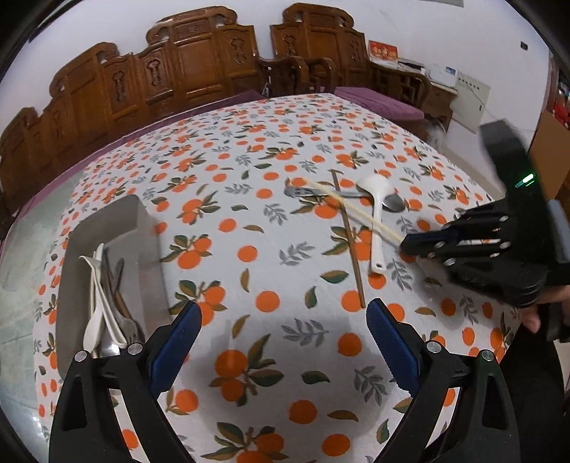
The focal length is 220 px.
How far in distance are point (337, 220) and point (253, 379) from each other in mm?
189

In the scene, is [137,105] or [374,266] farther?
[137,105]

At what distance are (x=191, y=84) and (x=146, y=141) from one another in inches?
29.48

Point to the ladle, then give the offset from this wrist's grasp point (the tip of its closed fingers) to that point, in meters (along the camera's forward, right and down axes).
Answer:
(375, 213), offset (0.114, 0.109, -0.069)

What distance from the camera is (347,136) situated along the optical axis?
39.3cm

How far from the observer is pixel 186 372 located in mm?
148

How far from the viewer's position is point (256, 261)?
217 millimetres

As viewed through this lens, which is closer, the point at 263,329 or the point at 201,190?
the point at 263,329

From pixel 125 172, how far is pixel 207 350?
41.5 cm

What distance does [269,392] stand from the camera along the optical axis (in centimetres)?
14.1

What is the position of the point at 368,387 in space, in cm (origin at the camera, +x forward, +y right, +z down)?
(13.8, 6.7, 11.6)

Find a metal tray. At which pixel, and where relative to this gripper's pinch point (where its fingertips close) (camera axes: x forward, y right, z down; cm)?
(142,249), offset (4.5, -13.4, -2.8)

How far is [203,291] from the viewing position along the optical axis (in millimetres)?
197

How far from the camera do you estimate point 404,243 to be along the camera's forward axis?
198 mm

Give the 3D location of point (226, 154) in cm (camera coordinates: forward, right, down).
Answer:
(35.7, -10.4, -15.6)

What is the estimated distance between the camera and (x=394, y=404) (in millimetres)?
125

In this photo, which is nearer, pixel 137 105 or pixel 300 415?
pixel 300 415

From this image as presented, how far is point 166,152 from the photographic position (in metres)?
0.388

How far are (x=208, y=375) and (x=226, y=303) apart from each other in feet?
0.224
